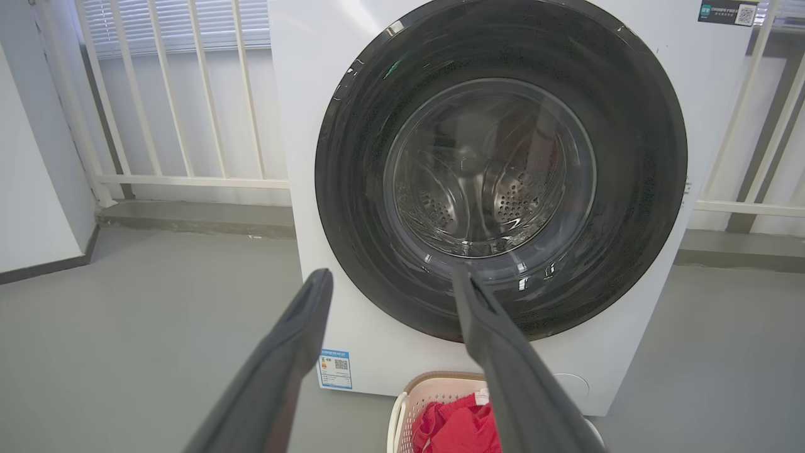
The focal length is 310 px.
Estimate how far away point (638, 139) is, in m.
0.336
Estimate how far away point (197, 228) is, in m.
1.285
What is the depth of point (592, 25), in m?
0.301
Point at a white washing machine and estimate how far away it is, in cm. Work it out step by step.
Pixel: (504, 124)
Edge pixels: (293, 207), (692, 207)
Span in the image = 692 − 293 = 399 px
Real span ≈ 53.8 cm
Distance = focal length × real span ÷ span in the image = 310 × 53.8 ÷ 399 = 41.8 cm
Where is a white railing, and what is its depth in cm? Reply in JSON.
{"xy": [102, 178], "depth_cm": 136.1}
